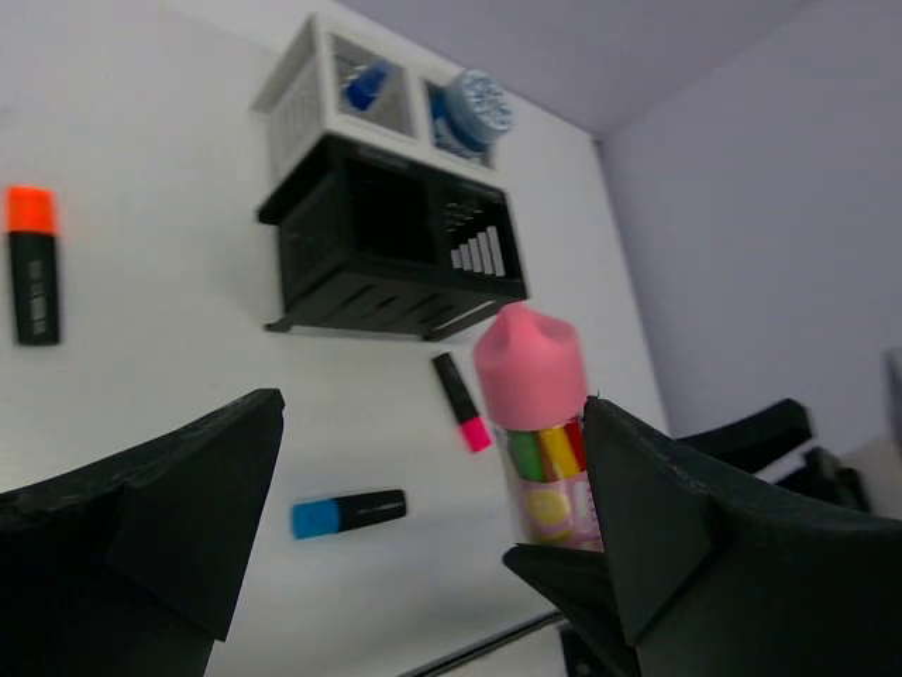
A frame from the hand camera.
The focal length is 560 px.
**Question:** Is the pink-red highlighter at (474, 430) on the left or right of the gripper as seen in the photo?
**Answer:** The answer is right.

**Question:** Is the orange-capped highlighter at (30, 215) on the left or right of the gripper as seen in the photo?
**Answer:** The answer is left.

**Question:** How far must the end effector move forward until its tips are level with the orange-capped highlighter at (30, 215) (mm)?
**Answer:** 203 mm ahead.

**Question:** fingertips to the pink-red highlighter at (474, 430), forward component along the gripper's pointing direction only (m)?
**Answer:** That'd be 0.205 m.

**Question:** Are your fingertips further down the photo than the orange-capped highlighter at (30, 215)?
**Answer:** Yes.

